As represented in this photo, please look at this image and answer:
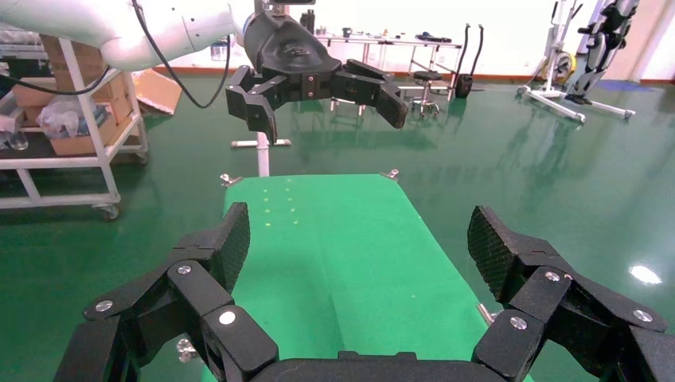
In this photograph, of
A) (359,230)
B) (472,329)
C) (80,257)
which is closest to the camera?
(472,329)

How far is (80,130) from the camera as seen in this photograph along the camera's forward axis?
2.397m

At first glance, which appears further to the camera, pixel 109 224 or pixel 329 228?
pixel 109 224

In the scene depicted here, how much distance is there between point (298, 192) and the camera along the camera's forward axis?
1.344 metres

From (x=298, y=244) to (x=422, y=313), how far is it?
42.3 cm

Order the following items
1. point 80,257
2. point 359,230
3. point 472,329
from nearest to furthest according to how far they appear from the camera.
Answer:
point 472,329, point 359,230, point 80,257

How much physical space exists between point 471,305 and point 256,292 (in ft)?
1.794

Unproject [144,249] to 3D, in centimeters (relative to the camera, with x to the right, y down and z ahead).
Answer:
(-141.5, 39.7, 250.0)

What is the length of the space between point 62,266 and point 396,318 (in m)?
2.524

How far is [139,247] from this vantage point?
252.0 cm

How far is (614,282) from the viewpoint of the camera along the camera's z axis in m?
2.508

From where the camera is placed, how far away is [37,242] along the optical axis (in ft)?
8.343

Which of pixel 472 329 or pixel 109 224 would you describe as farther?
pixel 109 224

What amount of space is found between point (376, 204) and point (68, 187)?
2.979m

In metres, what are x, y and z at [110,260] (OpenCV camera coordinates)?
(-1.598, 0.459, 2.396)

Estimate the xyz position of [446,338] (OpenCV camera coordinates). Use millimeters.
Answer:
(241, 327, 785)

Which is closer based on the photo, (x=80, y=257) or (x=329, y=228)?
(x=329, y=228)

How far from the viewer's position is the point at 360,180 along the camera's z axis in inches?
55.41

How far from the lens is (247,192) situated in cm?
135.2

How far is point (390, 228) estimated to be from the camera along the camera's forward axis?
114.5 cm

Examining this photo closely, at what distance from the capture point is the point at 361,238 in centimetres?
110.3

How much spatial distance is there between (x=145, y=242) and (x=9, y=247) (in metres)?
0.949

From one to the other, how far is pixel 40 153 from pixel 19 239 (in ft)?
2.294
